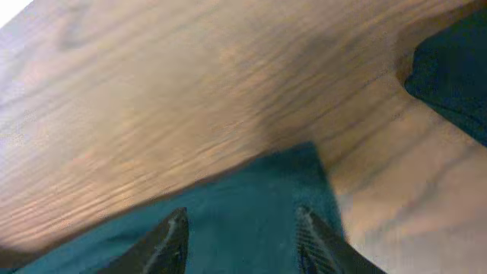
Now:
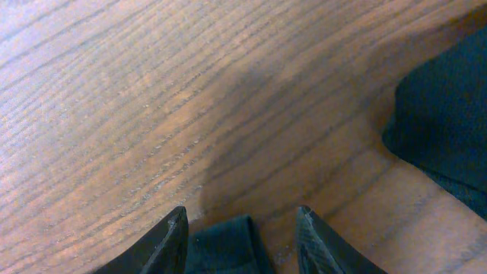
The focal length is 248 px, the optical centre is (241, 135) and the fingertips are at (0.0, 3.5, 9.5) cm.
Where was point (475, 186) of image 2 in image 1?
[464, 111]
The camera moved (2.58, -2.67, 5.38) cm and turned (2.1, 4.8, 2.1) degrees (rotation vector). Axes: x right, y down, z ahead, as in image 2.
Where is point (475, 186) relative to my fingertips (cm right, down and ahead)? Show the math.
In image 1: (464, 111)
Lens distortion: small
With the camera's turn undone = (464, 111) rotated by (-2.1, -4.8, -2.1) degrees = (428, 114)
Shift in y = 114 − 186 = -72 px
Pixels from centre = 114 − 135 = -21 px
Depth = (focal length × move down − pixels from centre × move ahead) ÷ shift = (248 × (-2.67) − (-21) × 5.38) ÷ (-72) = (-662.16 − (-112.98)) ÷ (-72) = -549.18 ÷ (-72) = 7.6 cm
Right of the camera = (x − centre x) × depth ÷ focal length = (475 − 241) × 7.6 ÷ 248 = 7.2 cm
Down from the camera = (y − centre y) × depth ÷ focal length = (186 − 135) × 7.6 ÷ 248 = 1.6 cm
Offset = (right, down, depth) − fingertips = (7.2, 1.6, 7.6) − (0.0, 3.5, 9.5) = (7.2, -1.9, -1.9) cm
Between the fingers? no
